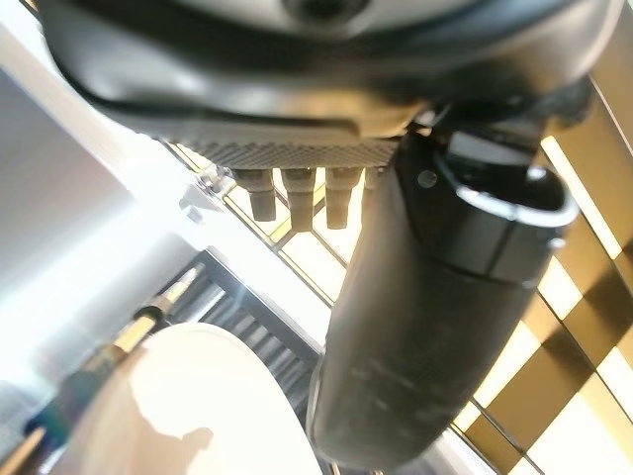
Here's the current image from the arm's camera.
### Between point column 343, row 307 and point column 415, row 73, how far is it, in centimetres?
4.9

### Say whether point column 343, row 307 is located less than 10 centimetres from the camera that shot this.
Yes

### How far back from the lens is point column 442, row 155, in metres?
0.051

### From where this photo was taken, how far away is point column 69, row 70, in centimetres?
4.6

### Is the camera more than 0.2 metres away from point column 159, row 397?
No

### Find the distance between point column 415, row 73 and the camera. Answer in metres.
0.043

